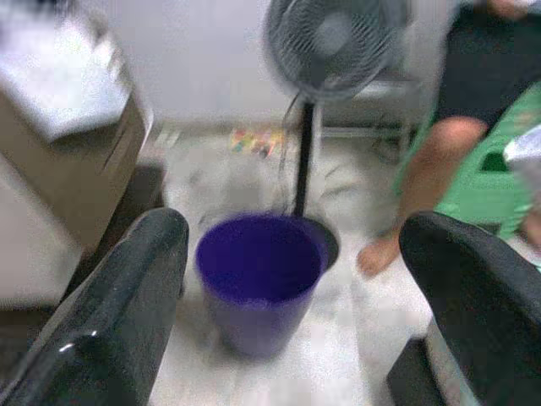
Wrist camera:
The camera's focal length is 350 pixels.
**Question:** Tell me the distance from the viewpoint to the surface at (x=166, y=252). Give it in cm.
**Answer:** 7.9

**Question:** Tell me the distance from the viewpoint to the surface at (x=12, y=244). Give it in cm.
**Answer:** 38.0

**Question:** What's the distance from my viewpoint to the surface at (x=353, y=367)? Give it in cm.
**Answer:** 86.4

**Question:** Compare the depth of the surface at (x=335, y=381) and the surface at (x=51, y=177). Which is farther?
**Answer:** surface at (x=335, y=381)

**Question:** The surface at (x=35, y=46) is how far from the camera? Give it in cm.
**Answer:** 36.5

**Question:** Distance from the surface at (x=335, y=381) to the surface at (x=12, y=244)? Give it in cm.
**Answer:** 74.4

